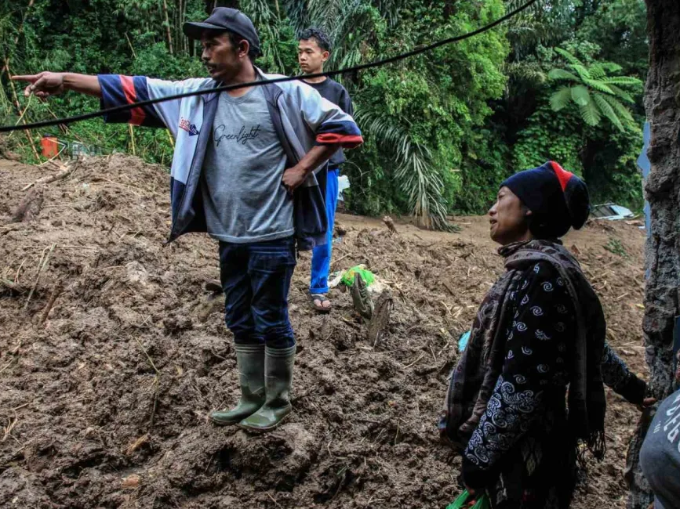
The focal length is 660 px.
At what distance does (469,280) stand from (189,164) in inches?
181

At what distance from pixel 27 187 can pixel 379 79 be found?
17.9 feet

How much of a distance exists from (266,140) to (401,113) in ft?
25.3

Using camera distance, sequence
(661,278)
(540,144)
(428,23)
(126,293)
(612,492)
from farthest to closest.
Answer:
(540,144) → (428,23) → (126,293) → (612,492) → (661,278)

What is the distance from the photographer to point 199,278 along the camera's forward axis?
5225 millimetres

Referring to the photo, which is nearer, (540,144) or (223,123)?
(223,123)

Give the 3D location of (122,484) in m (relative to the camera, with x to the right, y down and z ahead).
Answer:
(-1.08, 1.15, 3.31)

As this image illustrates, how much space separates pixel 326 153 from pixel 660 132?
4.78ft

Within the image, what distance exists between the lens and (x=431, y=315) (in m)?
5.60

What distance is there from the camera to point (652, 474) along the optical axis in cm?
144

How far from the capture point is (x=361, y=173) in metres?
10.3

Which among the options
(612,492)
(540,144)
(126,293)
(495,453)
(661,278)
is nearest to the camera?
(495,453)

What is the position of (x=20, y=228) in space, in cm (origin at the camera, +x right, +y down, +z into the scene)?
(-277, -23, 578)

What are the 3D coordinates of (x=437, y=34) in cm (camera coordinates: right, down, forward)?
(158, -357, 1062)

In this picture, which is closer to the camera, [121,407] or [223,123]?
[223,123]

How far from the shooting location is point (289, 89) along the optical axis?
3.01 meters

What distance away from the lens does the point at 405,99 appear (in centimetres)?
1014

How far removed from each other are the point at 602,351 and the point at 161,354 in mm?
3058

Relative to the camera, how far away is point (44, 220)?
19.4 ft

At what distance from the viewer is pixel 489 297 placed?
2.04m

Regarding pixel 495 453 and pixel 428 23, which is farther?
pixel 428 23

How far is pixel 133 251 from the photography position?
5.36 meters

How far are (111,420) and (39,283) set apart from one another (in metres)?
1.72
